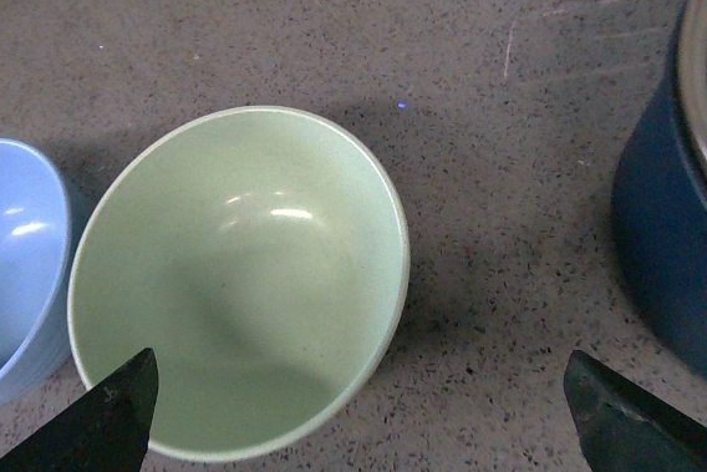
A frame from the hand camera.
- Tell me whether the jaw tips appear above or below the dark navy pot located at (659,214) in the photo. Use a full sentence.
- In the photo, the jaw tips are below the dark navy pot located at (659,214).
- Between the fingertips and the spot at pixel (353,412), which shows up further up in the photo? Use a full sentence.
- The fingertips are further up in the photo.
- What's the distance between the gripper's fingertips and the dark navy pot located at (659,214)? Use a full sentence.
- The distance from the fingertips to the dark navy pot located at (659,214) is 11.3 centimeters.
